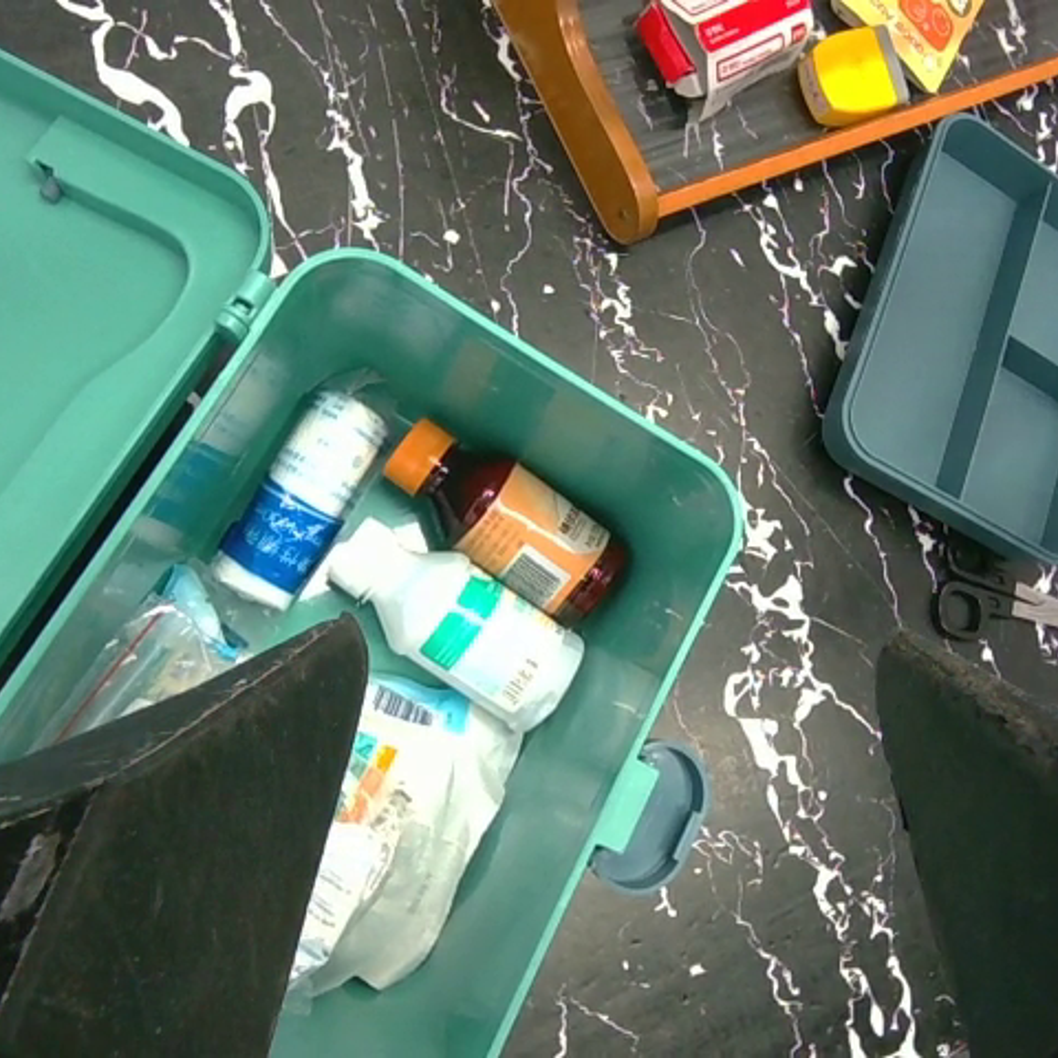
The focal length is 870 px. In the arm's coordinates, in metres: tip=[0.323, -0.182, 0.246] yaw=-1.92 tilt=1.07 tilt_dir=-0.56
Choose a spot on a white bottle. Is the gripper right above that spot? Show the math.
White bottle: pixel (448, 616)
Spot straight below the gripper: (443, 657)
Offset right in the image ≈ 0.000 m
Offset up in the image ≈ 0.015 m
Image right, in the arm's axes = (cos(yaw), sin(yaw)) = (cos(-1.92), sin(-1.92)) = (-0.342, -0.940)
Image up, in the arm's axes = (-sin(yaw), cos(yaw)) = (0.940, -0.342)
Move = offset right · image right + offset up · image up = 0.000 · (-0.342, -0.940) + 0.015 · (0.940, -0.342) = (0.014, -0.005) m
New position = tip + move = (0.323, -0.182) + (0.014, -0.005) = (0.337, -0.187) m
Distance to move = √(0.014² + (-0.005)²) = 0.015 m
Lined up (within 0.02 m)? 0.015 < 0.02, so yes
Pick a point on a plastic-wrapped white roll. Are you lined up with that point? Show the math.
Plastic-wrapped white roll: pixel (272, 549)
Spot straight below the gripper: (443, 657)
Offset right in the image ≈ -0.063 m
Offset up in the image ≈ 0.038 m
Image right, in the arm's axes = (cos(yaw), sin(yaw)) = (cos(-1.92), sin(-1.92)) = (-0.342, -0.940)
Image up, in the arm's axes = (-sin(yaw), cos(yaw)) = (0.940, -0.342)
Move = offset right · image right + offset up · image up = -0.063 · (-0.342, -0.940) + 0.038 · (0.940, -0.342) = (0.057, 0.046) m
New position = tip + move = (0.323, -0.182) + (0.057, 0.046) = (0.380, -0.136) m
Distance to move = √(0.057² + 0.046²) = 0.073 m
Lined up (within 0.02 m)? 0.073 ≥ 0.02, so no
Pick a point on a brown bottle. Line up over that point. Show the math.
Brown bottle: pixel (501, 516)
Spot straight below the gripper: (443, 657)
Offset right in the image ≈ 0.019 m
Offset up in the image ≈ 0.054 m
Image right, in the arm's axes = (cos(yaw), sin(yaw)) = (cos(-1.92), sin(-1.92)) = (-0.342, -0.940)
Image up, in the arm's axes = (-sin(yaw), cos(yaw)) = (0.940, -0.342)
Move = offset right · image right + offset up · image up = 0.019 · (-0.342, -0.940) + 0.054 · (0.940, -0.342) = (0.044, -0.036) m
New position = tip + move = (0.323, -0.182) + (0.044, -0.036) = (0.367, -0.218) m
Distance to move = √(0.044² + (-0.036)²) = 0.057 m
Lined up before moving (within 0.02 m)? 0.057 ≥ 0.02, so no
